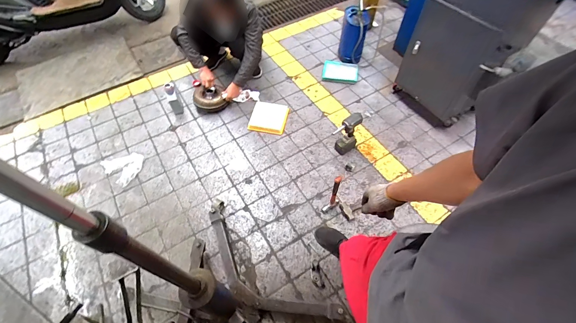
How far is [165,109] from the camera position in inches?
78.07

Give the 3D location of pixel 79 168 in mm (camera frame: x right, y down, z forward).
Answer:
(-1267, 46, 1716)

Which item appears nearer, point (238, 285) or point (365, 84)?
point (238, 285)

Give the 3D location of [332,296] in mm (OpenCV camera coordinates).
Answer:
(208, 635, 1326)

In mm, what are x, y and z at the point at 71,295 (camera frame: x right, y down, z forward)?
(-1026, 636, 1337)

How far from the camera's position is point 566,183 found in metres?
0.236

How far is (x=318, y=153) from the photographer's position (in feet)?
5.772

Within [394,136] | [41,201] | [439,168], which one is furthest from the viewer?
[394,136]

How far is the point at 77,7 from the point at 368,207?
8.405 feet

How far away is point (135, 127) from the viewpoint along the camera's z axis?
75.17 inches

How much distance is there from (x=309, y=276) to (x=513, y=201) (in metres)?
1.199

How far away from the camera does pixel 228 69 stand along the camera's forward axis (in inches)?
86.43

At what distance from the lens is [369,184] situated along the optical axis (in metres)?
1.636

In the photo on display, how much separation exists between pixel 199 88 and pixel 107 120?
0.652m

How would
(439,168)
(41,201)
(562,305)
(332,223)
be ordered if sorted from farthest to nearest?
(332,223) > (439,168) > (41,201) > (562,305)

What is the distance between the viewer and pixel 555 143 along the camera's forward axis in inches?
10.16

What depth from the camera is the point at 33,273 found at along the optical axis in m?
1.398

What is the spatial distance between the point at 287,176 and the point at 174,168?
27.23 inches

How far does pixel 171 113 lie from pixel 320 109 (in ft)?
3.375

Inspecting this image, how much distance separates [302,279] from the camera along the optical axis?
135.8 cm

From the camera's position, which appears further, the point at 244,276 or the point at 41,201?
the point at 244,276

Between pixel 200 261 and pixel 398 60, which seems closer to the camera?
pixel 200 261

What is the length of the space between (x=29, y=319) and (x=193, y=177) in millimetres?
1186
